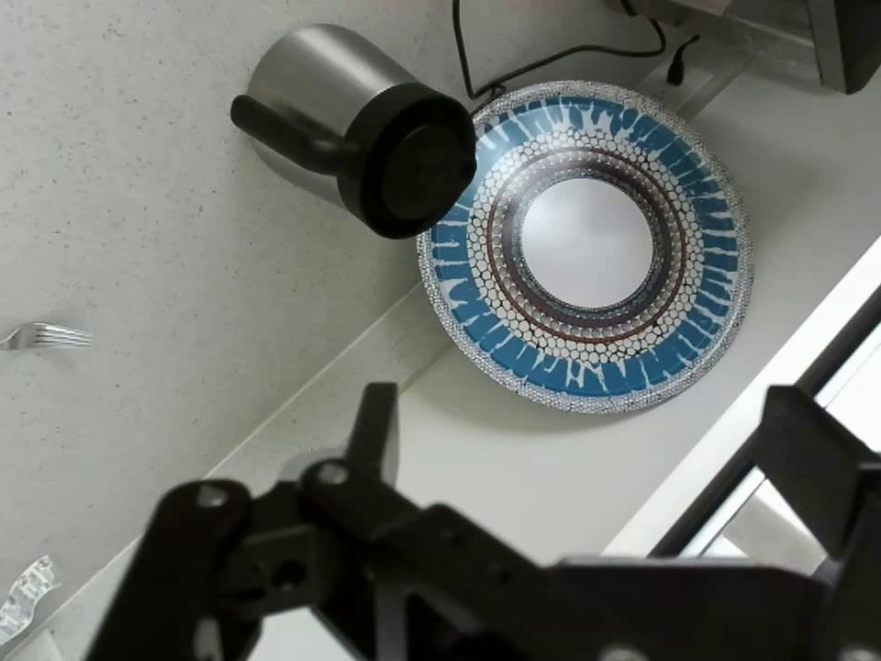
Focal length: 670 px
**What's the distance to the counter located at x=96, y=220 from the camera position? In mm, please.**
About 590mm from the camera.

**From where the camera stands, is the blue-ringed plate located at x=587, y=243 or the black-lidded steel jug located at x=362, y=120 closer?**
Pretty sure it's the black-lidded steel jug.

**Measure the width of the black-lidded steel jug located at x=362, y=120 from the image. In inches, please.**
Roughly 5.1in.

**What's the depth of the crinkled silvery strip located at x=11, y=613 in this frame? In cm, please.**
Roughly 72.3cm from the viewpoint.

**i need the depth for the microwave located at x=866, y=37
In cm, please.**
69.4cm from the camera.

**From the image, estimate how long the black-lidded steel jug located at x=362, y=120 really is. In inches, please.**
It measures roughly 8.5in.

